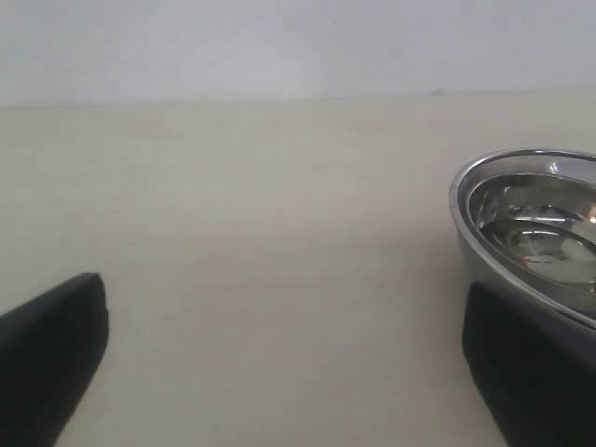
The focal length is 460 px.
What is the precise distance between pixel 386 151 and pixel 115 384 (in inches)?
15.22

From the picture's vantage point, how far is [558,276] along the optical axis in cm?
33.6

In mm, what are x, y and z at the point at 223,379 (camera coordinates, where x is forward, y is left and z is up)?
(293, 46, -112)

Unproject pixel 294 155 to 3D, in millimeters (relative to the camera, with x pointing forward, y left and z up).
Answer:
(542, 2, 57)

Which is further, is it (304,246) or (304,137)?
(304,137)

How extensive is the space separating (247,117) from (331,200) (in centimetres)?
22.6

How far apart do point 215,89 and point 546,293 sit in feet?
1.694

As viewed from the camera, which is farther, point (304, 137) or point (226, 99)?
point (226, 99)

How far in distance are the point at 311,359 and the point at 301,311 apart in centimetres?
4.2

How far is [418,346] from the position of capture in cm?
31.6

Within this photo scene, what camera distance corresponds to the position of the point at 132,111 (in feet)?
2.095

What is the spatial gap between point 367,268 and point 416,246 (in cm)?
5.7

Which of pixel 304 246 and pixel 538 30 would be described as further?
pixel 538 30

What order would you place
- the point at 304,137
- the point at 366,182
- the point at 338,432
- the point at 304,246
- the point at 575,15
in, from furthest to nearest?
the point at 575,15 → the point at 304,137 → the point at 366,182 → the point at 304,246 → the point at 338,432

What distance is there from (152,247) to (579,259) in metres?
0.342

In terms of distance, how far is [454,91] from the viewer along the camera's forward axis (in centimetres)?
71.7

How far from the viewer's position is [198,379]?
292 mm

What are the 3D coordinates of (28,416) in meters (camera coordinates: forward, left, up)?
(0.078, 0.045, -0.036)

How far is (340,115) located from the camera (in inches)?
25.36

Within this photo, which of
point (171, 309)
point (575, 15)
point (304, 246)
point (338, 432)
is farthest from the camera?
point (575, 15)

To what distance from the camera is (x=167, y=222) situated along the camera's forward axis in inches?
16.80

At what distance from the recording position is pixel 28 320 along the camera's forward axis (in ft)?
0.287

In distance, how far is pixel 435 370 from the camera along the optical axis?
0.302 meters
